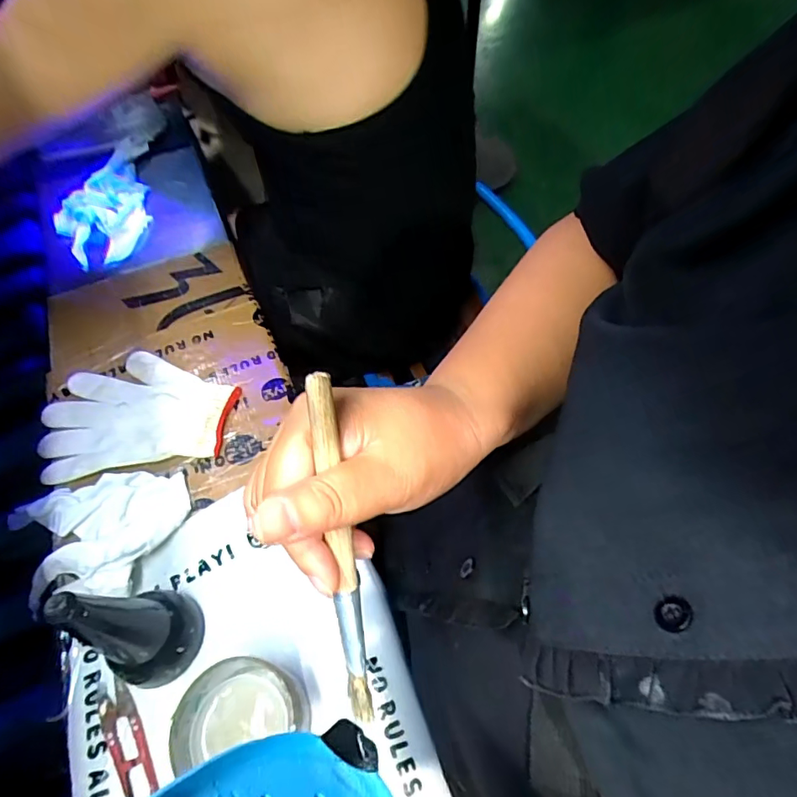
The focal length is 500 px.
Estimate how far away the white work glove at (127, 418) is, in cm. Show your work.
Edges: (44, 426), (239, 389)
Physical size across the view ≈ 20.6 cm
Apparent size = √((239 - 44)² + (426 - 389)²) = 198 px
Depth = focal length · physical size / apparent size = 500 · 20.6 / 198 = 52.0 cm
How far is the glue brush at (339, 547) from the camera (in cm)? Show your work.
Edges: (316, 373), (363, 722)
Physical size across the view ≈ 14.6 cm
Apparent size = √((363 - 316)² + (722 - 373)²) = 352 px
Depth = focal length · physical size / apparent size = 500 · 14.6 / 352 = 20.7 cm
